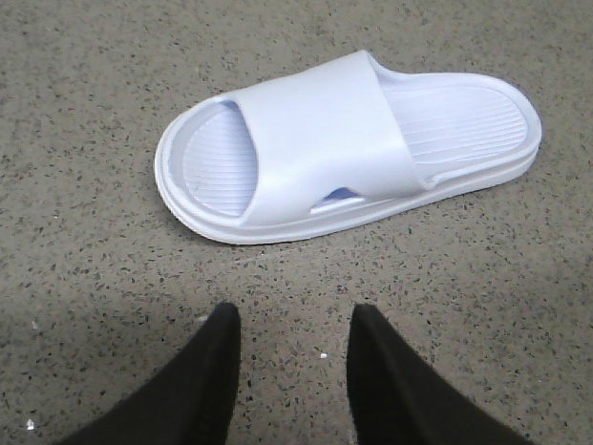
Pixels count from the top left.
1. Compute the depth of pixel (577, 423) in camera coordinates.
25.0 centimeters
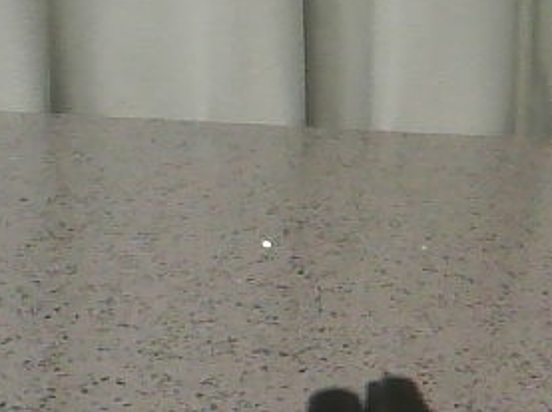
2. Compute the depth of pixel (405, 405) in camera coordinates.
10.5 centimeters
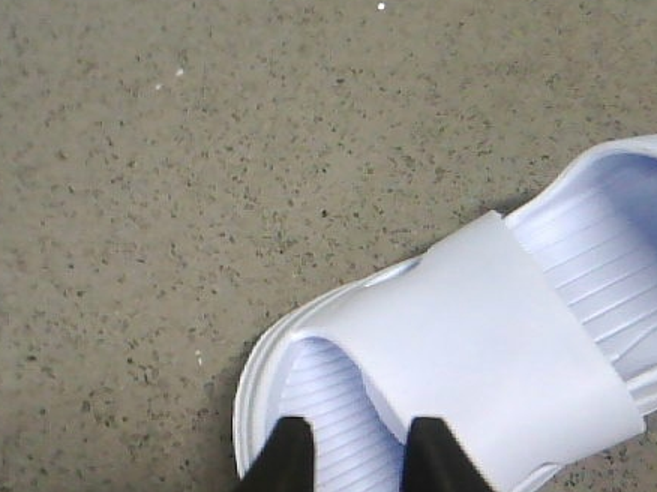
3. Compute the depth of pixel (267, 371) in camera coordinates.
23.7 centimeters
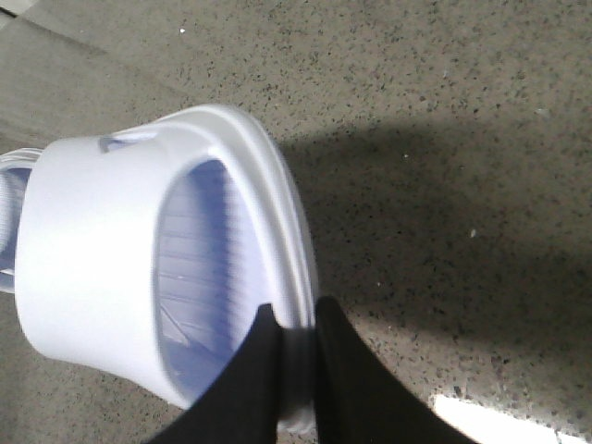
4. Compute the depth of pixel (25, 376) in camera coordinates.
48.7 centimeters
